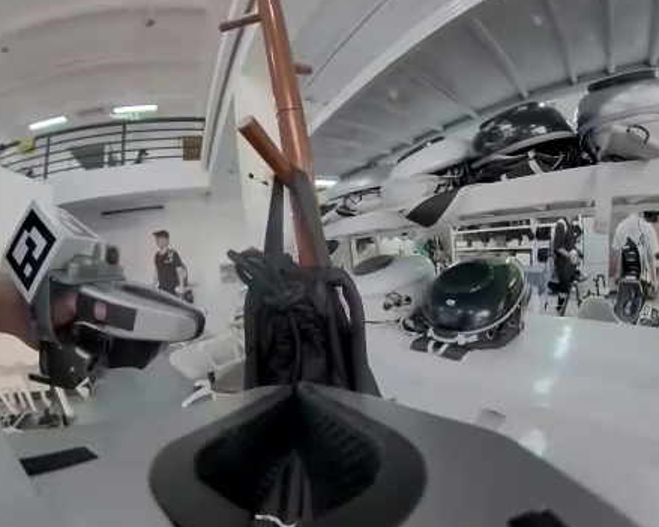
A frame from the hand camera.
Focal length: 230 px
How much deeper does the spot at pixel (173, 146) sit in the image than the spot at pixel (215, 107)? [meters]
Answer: My estimate is 1.31 meters.
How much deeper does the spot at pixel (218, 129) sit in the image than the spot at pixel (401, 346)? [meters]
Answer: My estimate is 1.48 meters.
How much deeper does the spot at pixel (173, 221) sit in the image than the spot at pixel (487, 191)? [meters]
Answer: My estimate is 3.31 meters.
